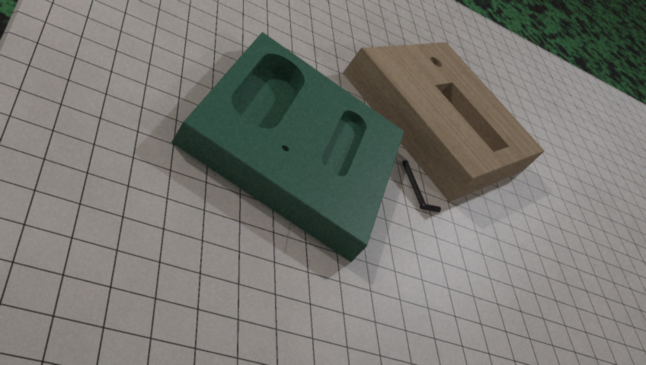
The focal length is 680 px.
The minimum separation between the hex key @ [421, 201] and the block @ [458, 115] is 12 millimetres.
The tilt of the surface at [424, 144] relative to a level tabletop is 90 degrees.
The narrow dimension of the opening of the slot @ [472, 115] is 26 millimetres.
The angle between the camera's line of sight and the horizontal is 36 degrees.
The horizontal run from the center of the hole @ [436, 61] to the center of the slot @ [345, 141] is 155 millimetres.
